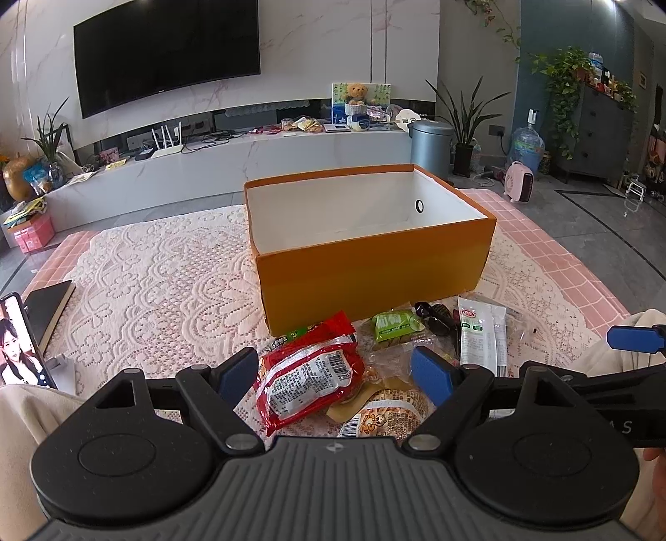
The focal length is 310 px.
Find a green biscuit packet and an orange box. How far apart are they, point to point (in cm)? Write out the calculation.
Green biscuit packet: at (394, 323), depth ≈ 30.4 cm
Orange box: at (359, 241), depth ≈ 29.7 cm
Difference in the image plane ≈ 8.8 cm
Depth difference = 30.4 - 29.7 = 0.7 cm
Total distance = √(difference in the image plane² + depth difference²) = √(8.8² + 0.7²) = 8.8 cm
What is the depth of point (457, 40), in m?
1.535
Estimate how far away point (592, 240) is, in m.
1.320
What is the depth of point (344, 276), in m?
0.316
